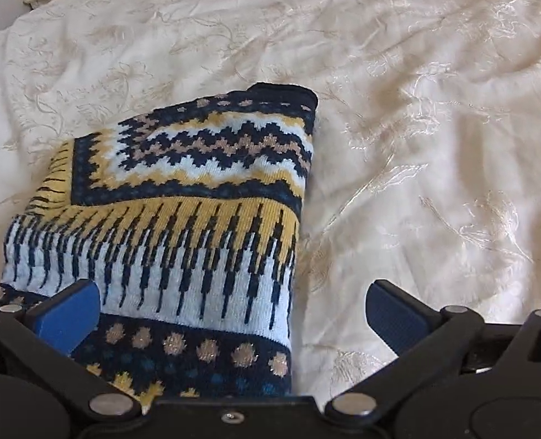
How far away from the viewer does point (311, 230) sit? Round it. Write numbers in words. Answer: Twenty-seven centimetres.
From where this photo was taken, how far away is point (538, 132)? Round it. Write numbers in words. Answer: Thirty-two centimetres.
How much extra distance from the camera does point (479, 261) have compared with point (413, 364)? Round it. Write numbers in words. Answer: Seventeen centimetres.
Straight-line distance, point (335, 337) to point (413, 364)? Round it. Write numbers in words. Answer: Fifteen centimetres.
